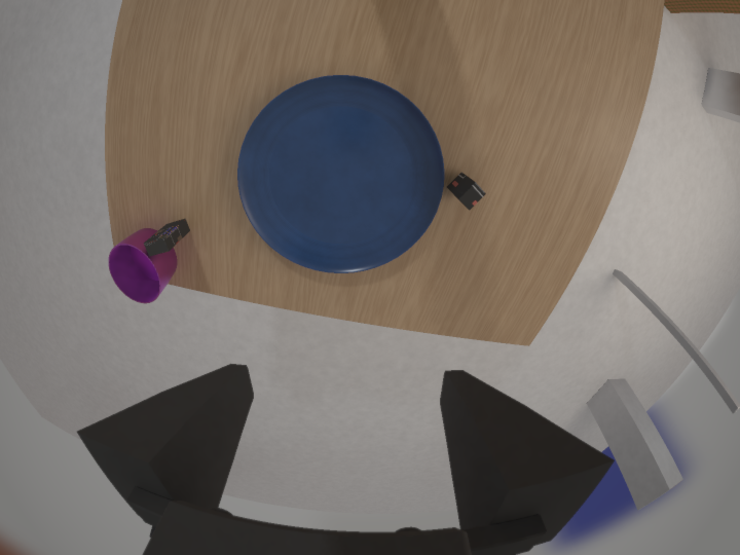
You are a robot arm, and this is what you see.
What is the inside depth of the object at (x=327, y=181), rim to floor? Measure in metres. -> 0.018 metres
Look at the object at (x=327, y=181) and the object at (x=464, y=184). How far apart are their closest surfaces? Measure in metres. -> 0.011 metres
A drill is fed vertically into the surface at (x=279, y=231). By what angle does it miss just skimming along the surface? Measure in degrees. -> 68 deg
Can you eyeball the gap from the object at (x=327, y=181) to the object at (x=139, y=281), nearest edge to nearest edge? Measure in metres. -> 0.161 metres
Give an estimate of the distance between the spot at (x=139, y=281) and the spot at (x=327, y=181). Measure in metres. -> 0.379 metres
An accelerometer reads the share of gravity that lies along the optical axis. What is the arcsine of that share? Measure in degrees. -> 58 deg
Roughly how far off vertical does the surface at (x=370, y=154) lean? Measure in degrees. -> 90 deg
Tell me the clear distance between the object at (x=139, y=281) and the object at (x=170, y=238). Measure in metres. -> 0.007 metres
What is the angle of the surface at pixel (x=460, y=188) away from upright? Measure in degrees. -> 1 deg
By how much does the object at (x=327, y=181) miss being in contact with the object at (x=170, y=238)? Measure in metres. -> 0.113 metres
